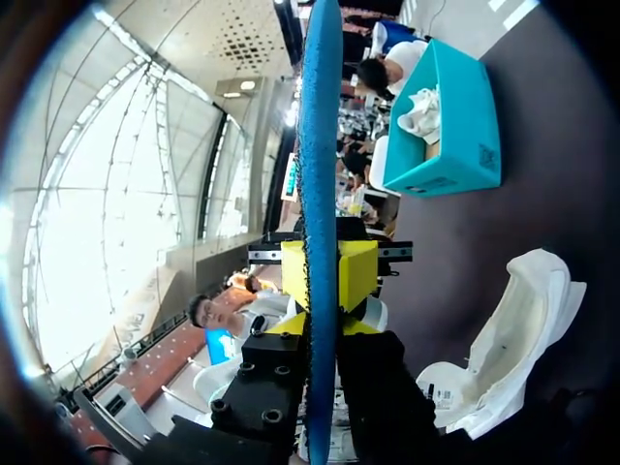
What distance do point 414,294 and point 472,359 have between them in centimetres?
41.3

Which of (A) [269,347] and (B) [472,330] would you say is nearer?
(A) [269,347]

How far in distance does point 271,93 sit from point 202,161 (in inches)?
121.72

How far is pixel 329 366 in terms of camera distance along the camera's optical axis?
0.076 metres

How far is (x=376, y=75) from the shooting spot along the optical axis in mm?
872

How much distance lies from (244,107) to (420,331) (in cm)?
685.7

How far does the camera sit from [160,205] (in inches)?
144.73

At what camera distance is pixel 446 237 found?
0.432m

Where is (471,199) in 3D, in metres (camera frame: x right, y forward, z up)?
(0.308, 0.340, 0.082)

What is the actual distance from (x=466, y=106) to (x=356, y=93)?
16.693 ft

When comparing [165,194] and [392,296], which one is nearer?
[392,296]

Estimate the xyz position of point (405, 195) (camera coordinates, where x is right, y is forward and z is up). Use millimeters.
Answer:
(331, 771, 175)

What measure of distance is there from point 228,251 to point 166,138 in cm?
403.0

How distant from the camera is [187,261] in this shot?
15.110 feet

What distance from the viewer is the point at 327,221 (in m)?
0.072

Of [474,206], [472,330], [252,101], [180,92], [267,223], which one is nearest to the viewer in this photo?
[472,330]

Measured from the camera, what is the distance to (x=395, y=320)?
63.6cm

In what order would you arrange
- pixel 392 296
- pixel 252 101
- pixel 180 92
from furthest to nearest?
pixel 252 101
pixel 180 92
pixel 392 296

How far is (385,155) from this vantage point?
142.0 cm

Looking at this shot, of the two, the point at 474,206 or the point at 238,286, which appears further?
the point at 238,286

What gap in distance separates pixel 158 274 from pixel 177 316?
4.022 ft

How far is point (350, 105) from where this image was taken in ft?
12.811

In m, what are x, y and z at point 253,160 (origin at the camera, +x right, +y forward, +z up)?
(-2.331, 6.131, 2.582)
